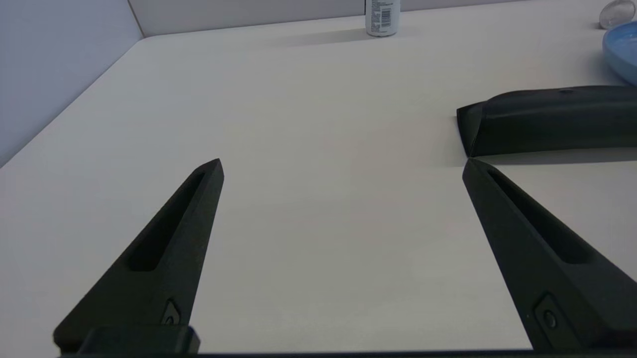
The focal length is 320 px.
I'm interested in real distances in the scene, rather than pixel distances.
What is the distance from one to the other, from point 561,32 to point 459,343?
0.48 meters

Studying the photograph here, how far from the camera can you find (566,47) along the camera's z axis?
407 millimetres

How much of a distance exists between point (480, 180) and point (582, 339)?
0.05m

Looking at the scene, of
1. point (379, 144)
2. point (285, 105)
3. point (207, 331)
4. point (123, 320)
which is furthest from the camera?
point (285, 105)

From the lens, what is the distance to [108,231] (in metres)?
0.24

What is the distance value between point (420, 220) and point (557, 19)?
18.49 inches

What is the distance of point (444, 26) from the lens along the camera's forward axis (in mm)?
501

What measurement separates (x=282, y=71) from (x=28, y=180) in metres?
0.30

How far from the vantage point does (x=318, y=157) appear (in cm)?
28.7

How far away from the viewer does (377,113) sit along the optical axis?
1.088ft

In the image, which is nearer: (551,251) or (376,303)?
(551,251)

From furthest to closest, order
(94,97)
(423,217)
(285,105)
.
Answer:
(94,97), (285,105), (423,217)

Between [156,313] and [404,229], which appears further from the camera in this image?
[404,229]

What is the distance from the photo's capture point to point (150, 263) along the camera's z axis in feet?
0.26

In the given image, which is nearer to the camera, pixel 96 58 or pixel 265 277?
pixel 265 277

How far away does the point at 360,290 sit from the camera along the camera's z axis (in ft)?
0.63

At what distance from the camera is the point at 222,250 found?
22.2cm

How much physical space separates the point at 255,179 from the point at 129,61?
0.40 m

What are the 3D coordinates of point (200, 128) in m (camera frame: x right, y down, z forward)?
(-0.130, -0.058, 0.341)

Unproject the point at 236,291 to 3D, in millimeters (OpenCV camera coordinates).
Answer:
(-54, 67, 198)

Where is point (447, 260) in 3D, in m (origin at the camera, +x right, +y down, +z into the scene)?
(0.078, 0.048, 0.200)

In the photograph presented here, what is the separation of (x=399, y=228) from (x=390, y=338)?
7.6 cm

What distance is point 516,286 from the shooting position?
8.8cm
